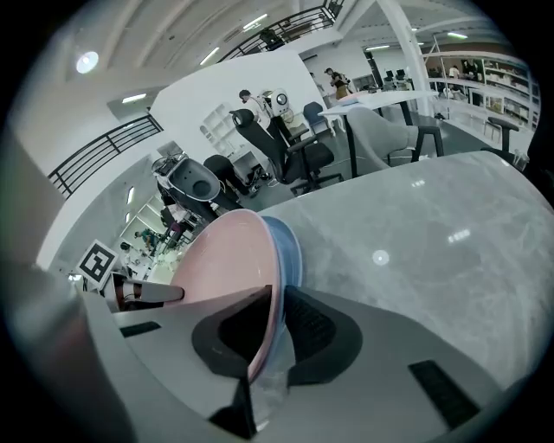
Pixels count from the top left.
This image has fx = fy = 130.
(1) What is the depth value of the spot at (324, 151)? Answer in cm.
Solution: 106.9 centimeters.
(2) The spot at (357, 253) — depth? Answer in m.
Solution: 0.149 meters.
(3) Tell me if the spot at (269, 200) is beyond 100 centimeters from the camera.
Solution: Yes.
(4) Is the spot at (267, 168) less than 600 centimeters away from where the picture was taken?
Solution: Yes.
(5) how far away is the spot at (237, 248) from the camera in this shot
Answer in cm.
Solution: 16.1 centimeters.
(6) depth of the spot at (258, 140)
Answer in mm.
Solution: 967 millimeters.
